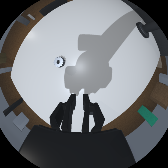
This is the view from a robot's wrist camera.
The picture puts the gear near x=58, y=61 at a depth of 13.3 centimeters.
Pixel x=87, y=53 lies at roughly 13.6 centimeters from the camera.
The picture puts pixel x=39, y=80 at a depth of 15.2 centimeters.
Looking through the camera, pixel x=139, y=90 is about 17.1 centimeters away.
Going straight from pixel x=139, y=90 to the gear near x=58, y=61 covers 31.7 centimeters.
